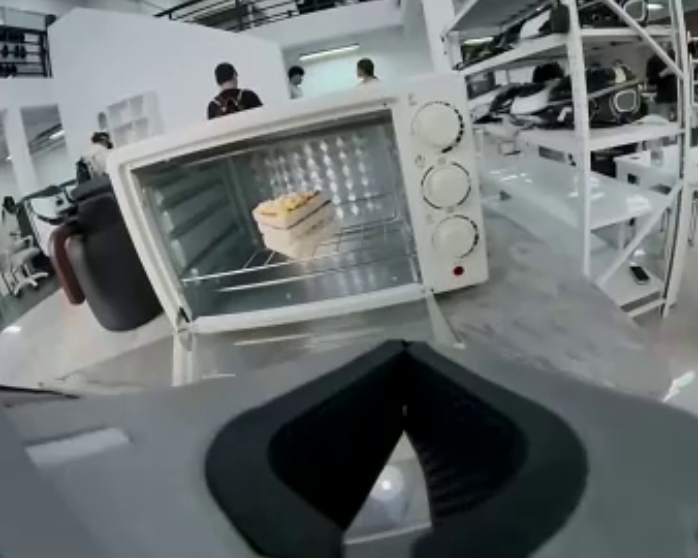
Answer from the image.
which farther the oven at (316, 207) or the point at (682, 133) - the point at (682, 133)
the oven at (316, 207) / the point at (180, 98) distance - 4.2 m
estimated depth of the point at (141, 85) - 3.3 m
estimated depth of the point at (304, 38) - 3.9 m
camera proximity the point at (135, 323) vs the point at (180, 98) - the point at (135, 323)
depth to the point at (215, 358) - 0.4 m
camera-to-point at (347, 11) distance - 3.7 m
